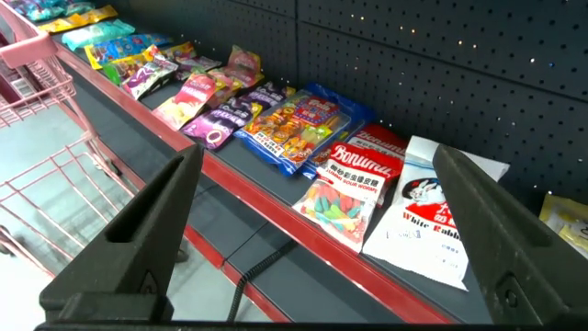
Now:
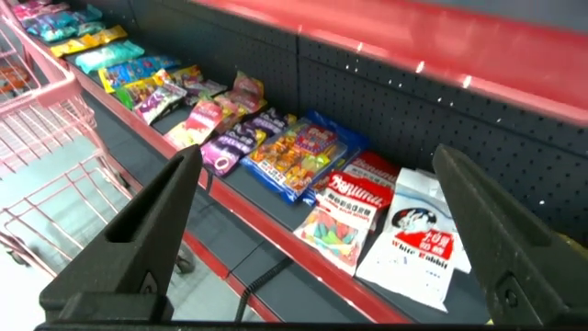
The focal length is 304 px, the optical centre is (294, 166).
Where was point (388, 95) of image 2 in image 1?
[396, 57]
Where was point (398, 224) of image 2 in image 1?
[409, 195]
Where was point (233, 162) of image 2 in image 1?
[227, 135]
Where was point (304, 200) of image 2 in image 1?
[304, 174]
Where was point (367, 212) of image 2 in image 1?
[375, 183]
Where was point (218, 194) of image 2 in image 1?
[210, 170]
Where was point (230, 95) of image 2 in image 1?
[224, 69]
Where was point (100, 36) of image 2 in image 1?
[89, 15]
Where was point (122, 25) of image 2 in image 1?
[113, 5]
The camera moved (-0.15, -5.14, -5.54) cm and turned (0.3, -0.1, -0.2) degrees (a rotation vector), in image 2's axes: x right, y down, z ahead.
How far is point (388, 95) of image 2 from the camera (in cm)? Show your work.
Same point in image 1: (396, 57)
Lens distortion: small
With the camera's turn undone = (396, 57) rotated by (-0.3, 0.1, 0.2) degrees = (397, 59)
Parallax in y = 59 - 95 = -36 px
Pixels from centre = 59 - 166 = -107 px
Depth = (focal length * move down - pixels from centre * move ahead) / parallax = (304 * (-5.14) - (-107) * (-5.54)) / (-36) = (-1562.56 - 592.78) / (-36) = -2155.34 / (-36) = 59.9 cm
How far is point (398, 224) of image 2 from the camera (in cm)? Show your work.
Same point in image 1: (409, 195)
Lens distortion: small
With the camera's turn undone = (409, 195) rotated by (-0.3, 0.1, 0.2) degrees = (410, 197)
Parallax in y = 197 - 224 = -27 px
Pixels from centre = 197 - 166 = 31 px
Depth = (focal length * move down - pixels from centre * move ahead) / parallax = (304 * (-5.14) - 31 * (-5.54)) / (-27) = (-1562.56 - (-171.74)) / (-27) = -1390.82 / (-27) = 51.5 cm
